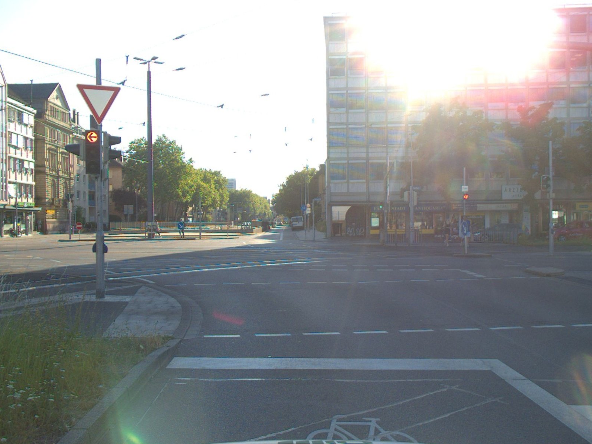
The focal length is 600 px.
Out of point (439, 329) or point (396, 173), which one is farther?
point (396, 173)

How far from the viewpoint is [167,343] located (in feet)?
23.9

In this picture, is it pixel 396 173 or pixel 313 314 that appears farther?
pixel 396 173

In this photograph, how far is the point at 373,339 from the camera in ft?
25.6

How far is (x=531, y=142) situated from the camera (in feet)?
152

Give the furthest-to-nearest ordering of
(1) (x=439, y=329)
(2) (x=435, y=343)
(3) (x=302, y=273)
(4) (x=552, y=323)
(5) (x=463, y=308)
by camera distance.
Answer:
(3) (x=302, y=273) > (5) (x=463, y=308) > (4) (x=552, y=323) > (1) (x=439, y=329) > (2) (x=435, y=343)

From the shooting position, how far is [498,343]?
300 inches

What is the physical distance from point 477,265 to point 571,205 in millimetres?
44525

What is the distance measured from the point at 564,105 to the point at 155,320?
53119 millimetres

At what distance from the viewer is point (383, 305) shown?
10887mm

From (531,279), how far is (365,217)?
43.9 meters

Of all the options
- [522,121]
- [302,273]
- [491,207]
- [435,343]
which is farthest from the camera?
[491,207]

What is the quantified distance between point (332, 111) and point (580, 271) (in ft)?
131

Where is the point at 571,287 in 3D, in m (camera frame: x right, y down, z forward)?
(6.31, 1.43, 13.72)

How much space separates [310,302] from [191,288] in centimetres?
353

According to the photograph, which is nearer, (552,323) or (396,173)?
(552,323)

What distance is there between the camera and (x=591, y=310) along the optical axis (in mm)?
10340

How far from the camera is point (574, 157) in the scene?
4744 centimetres

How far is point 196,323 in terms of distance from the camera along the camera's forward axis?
8.90 meters

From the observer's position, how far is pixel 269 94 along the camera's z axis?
18.9 metres

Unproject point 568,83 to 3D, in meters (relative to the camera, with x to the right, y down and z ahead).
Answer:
(24.58, -11.87, 53.86)

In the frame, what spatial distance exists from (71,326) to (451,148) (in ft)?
154

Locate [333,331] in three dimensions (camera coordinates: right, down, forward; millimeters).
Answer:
(524, 1471, 8436)
